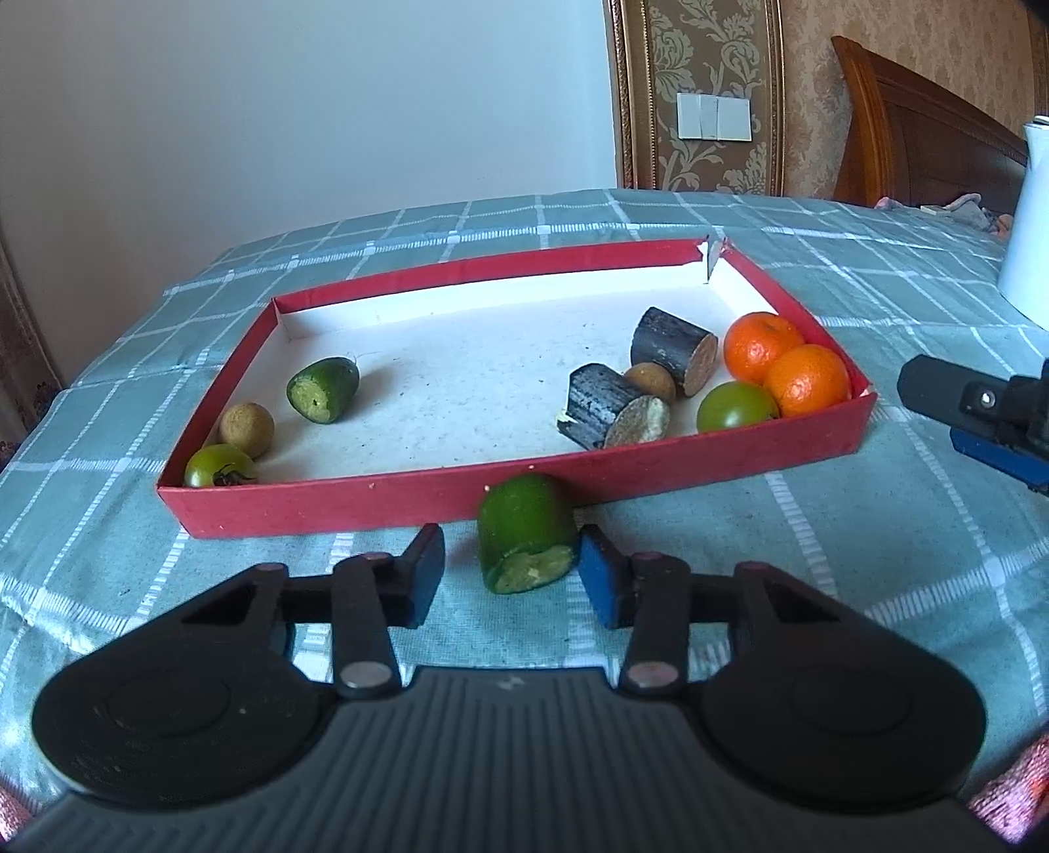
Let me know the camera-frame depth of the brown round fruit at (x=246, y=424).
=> Around 0.210 meters
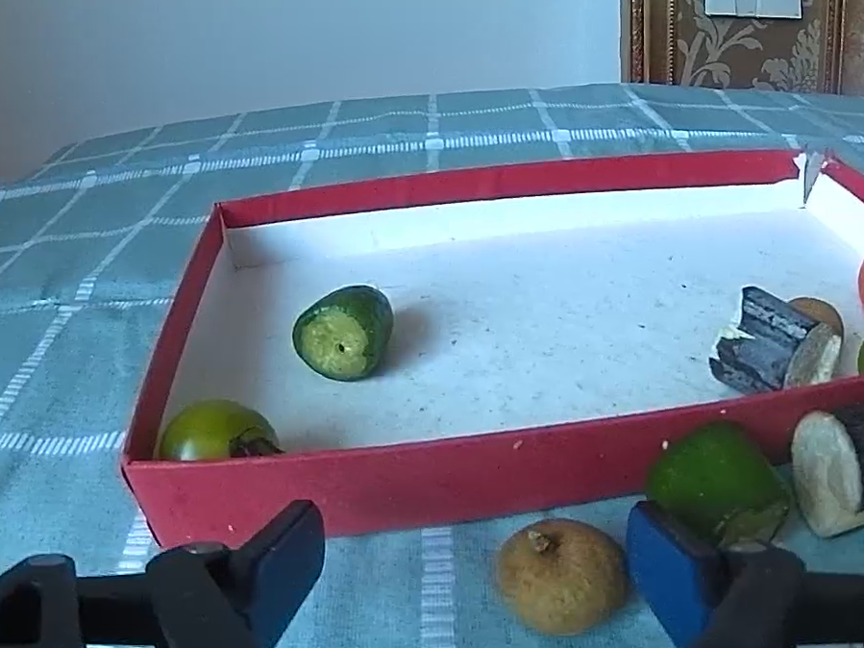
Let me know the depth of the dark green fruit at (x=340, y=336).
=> Around 0.235 meters
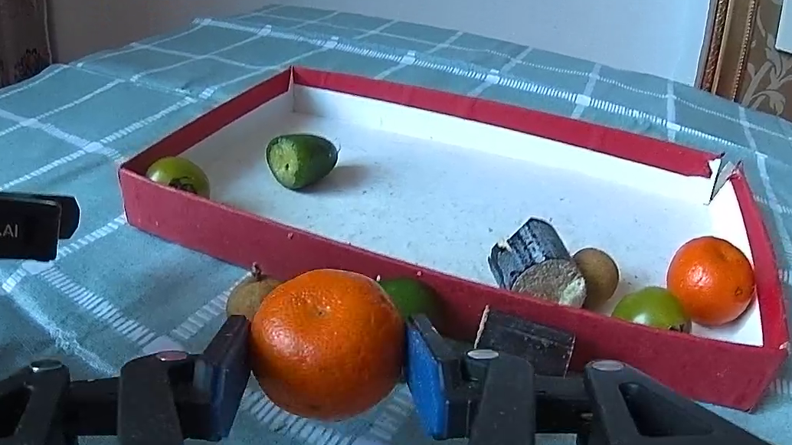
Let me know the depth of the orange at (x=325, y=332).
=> Around 0.117 meters
